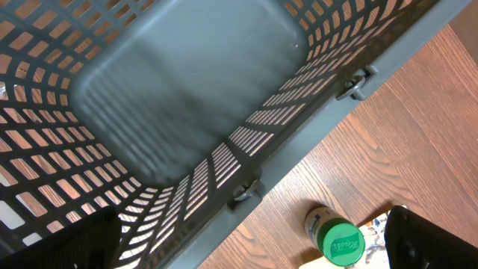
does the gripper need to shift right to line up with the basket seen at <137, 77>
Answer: no
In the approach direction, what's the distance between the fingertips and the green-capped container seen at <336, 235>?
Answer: 18.4 centimetres
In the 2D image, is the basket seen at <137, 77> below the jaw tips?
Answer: no
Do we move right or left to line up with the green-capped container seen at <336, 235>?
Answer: right
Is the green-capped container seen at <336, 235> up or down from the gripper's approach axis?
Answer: down
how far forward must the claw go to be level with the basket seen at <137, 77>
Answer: 31.9 centimetres
